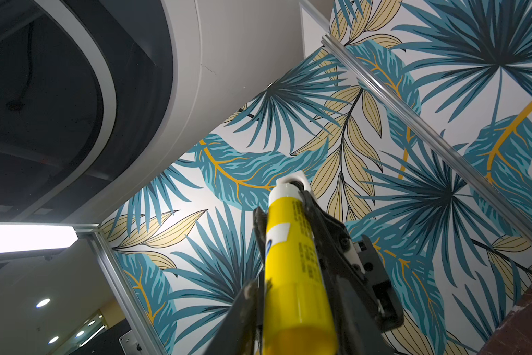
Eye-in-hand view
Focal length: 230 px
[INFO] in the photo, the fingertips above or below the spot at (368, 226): below
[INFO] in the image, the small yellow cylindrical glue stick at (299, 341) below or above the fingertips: below
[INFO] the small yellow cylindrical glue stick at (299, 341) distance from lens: 76 millimetres
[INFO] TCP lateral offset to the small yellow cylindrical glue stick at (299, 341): 1 millimetre to the right
